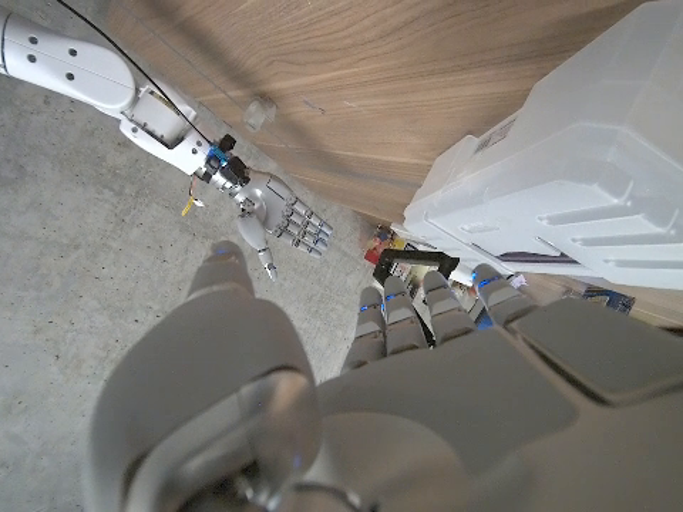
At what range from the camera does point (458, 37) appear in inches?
10.41

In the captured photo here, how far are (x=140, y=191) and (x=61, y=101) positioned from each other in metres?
0.222

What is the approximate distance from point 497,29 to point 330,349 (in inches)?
51.34

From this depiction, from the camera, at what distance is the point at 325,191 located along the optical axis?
1.015m

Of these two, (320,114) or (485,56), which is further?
(320,114)

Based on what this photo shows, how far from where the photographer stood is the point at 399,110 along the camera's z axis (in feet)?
1.312

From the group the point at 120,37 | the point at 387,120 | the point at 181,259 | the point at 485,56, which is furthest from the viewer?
the point at 181,259

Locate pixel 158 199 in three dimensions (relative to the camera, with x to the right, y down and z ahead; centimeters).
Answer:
(-50.1, -14.0, 85.4)

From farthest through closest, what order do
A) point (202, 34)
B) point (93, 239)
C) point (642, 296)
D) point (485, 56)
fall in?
point (93, 239) > point (642, 296) > point (202, 34) > point (485, 56)

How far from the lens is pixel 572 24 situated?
0.213 m

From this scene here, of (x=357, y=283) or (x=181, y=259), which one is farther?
(x=357, y=283)

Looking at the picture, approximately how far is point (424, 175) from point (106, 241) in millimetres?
797

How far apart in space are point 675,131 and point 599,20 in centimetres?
8.6

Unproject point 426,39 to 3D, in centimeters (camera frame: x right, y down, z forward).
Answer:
(7.2, -17.1, 28.2)

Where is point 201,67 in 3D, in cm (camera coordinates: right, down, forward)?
(-27.1, -33.3, 61.6)

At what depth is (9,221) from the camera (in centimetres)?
67.9

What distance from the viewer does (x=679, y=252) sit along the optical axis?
17.8cm

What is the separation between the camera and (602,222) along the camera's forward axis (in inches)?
7.46

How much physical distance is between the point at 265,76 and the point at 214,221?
0.555 metres

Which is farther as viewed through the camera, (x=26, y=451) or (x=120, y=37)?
(x=26, y=451)

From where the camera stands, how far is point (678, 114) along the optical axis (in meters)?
0.164

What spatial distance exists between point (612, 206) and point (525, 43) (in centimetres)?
13.7

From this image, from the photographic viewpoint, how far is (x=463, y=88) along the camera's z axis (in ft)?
1.026
